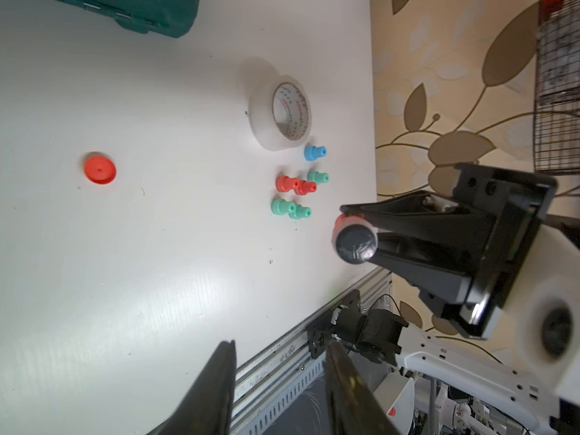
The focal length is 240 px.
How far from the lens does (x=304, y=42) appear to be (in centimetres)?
45.0

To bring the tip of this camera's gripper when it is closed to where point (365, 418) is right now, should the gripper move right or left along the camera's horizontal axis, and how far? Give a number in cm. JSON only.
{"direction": "right", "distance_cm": 2.2}

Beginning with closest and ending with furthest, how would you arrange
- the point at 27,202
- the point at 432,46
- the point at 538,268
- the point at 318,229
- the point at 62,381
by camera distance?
the point at 538,268
the point at 27,202
the point at 62,381
the point at 318,229
the point at 432,46

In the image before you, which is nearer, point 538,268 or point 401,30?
point 538,268

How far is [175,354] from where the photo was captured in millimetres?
306

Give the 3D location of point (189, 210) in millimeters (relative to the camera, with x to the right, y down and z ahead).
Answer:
(-131, -9, 310)

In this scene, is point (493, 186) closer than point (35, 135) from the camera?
Yes

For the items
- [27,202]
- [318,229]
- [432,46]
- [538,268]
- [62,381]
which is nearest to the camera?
[538,268]

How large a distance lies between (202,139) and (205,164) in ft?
0.10

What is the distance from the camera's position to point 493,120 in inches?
22.16

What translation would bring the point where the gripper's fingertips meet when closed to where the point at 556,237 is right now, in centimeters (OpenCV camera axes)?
(14.9, -4.0, 4.3)

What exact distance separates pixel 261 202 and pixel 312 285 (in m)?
0.21

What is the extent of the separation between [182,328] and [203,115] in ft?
0.86

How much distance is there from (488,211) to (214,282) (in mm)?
310

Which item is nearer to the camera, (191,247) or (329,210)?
(191,247)

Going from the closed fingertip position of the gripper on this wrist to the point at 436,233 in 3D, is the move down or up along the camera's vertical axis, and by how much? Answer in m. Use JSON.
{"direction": "up", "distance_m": 0.040}

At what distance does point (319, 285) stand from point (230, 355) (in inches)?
17.59

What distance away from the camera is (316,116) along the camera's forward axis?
485 millimetres

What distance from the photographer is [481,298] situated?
16.8 centimetres

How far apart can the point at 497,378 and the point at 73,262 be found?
0.58 metres

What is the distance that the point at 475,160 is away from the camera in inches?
23.57

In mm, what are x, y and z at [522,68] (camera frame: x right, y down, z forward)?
(477, -288, 518)

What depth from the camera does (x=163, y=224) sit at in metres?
0.29

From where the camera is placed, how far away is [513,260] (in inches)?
6.34

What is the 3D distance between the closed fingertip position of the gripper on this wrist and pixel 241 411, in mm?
375

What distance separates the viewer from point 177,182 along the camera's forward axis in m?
0.30

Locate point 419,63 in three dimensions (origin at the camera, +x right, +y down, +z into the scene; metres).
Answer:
(0.333, -0.372, 0.639)
